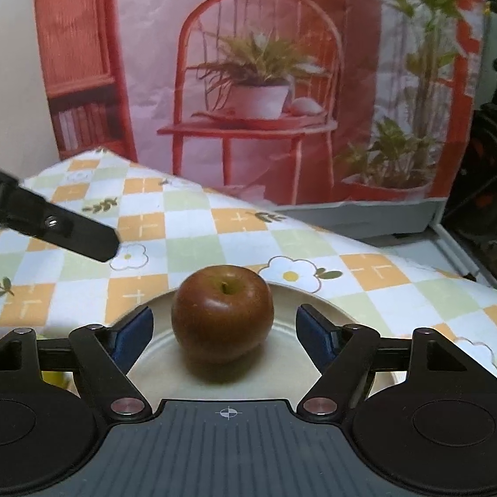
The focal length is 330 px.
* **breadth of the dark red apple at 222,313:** 6.2 cm
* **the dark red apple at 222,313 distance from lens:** 18.1 cm
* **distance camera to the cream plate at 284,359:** 20.4 cm
